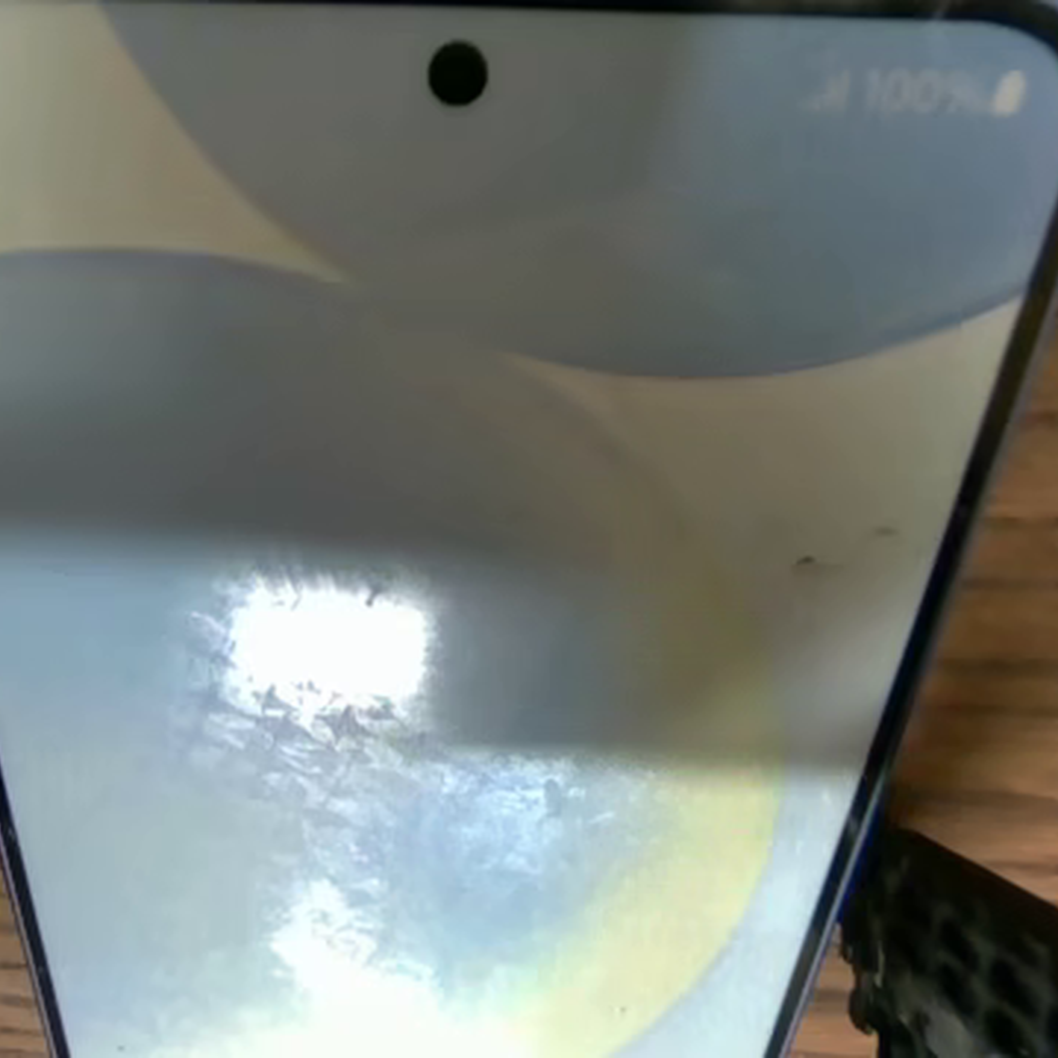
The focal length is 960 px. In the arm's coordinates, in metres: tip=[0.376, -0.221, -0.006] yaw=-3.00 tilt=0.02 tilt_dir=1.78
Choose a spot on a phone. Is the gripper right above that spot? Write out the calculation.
Phone: at (459, 333)
Spot straight below the gripper: (390, 867)
Gap right in the picture ≈ 0.005 m
Gap up in the picture ≈ 0.056 m
Picture right, in the arm's axes = (cos(yaw), sin(yaw)) = (cos(-3.00), sin(-3.00)) = (-0.990, -0.141)
Picture up, in the arm's axes = (-sin(yaw), cos(yaw)) = (0.141, -0.990)
Move = gap right × picture right + gap up × picture up = 0.005 × (-0.990, -0.141) + 0.056 × (0.141, -0.990) = (0.003, -0.056) m
New position = tip + move = (0.376, -0.221) + (0.003, -0.056) = (0.379, -0.277) m
Distance to move = √(0.003² + (-0.056)²) = 0.056 m
Lined up (within 0.02 m)? 0.056 ≥ 0.02, so no
